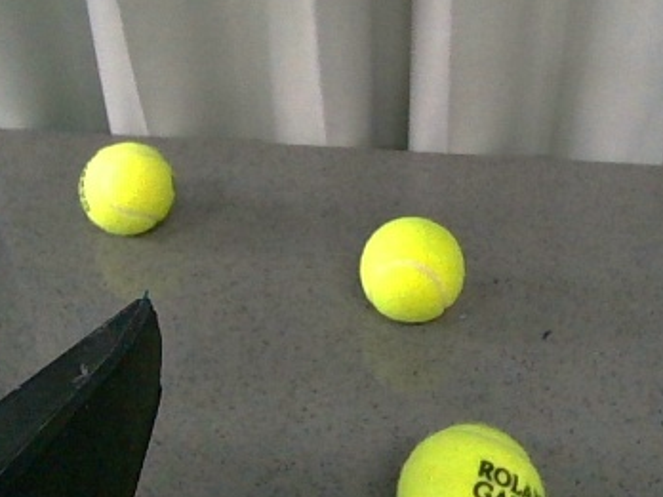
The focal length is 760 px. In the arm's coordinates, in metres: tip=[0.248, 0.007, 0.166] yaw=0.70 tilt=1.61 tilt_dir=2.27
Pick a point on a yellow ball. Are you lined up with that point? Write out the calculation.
Yellow ball: pixel (471, 494)
Where the gripper would land if lowered vertically: below the image
Gap right in the image ≈ 0.017 m
Gap up in the image ≈ 0.140 m
Image right, in the arm's axes = (cos(yaw), sin(yaw)) = (cos(0.70), sin(0.70)) = (0.765, 0.644)
Image up, in the arm's axes = (-sin(yaw), cos(yaw)) = (-0.644, 0.765)
Move = gap right * image right + gap up * image up = 0.017 * (0.765, 0.644) + 0.140 * (-0.644, 0.765) = (-0.077, 0.118) m
Goal = tip + move = (0.248, 0.007) + (-0.077, 0.118) = (0.171, 0.125) m
Distance to move = sqrt((-0.077)^2 + 0.118^2) = 0.141 m
Lined up (within 0.02 m)? 0.141 >= 0.02, so no
